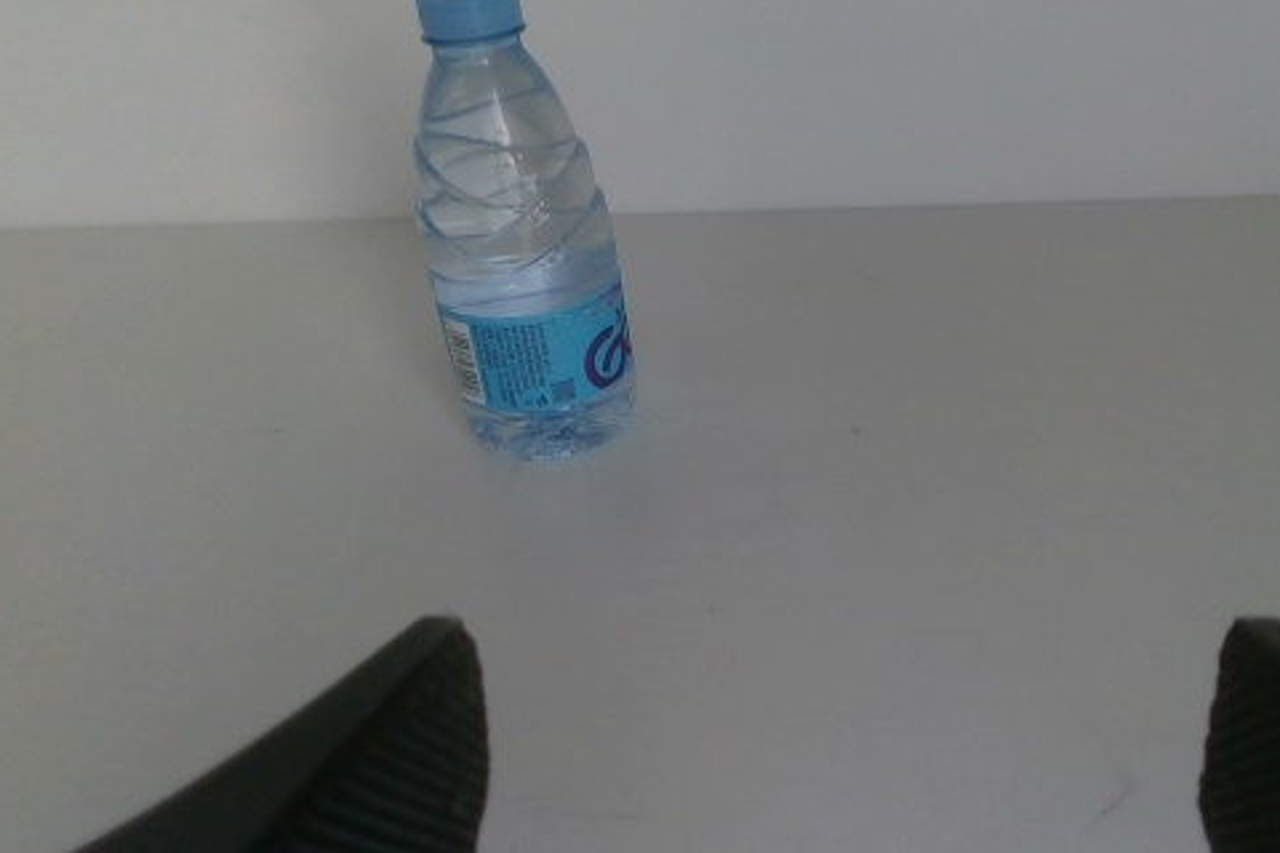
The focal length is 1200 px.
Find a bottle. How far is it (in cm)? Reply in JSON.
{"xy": [516, 233], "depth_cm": 38.5}
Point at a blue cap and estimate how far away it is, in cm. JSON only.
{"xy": [470, 6], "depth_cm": 36.4}
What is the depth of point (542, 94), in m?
0.390
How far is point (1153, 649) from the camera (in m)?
0.337
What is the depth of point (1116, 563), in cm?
37.1
